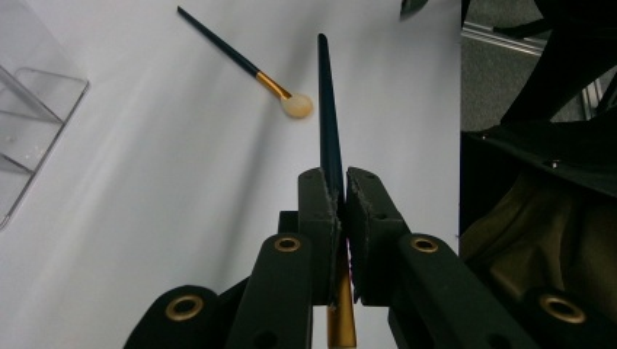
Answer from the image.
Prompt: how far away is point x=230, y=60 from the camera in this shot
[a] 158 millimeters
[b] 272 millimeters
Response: [b]

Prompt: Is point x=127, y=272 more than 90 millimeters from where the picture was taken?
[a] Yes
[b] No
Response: [a]

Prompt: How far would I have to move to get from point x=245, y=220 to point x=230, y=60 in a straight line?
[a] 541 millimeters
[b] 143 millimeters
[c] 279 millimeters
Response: [b]

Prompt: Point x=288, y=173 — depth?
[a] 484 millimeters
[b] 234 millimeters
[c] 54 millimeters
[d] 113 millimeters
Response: [b]

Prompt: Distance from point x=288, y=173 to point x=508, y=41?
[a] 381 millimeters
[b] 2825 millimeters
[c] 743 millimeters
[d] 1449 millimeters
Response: [d]

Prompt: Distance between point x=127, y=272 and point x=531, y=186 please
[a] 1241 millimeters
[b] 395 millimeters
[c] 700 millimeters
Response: [b]

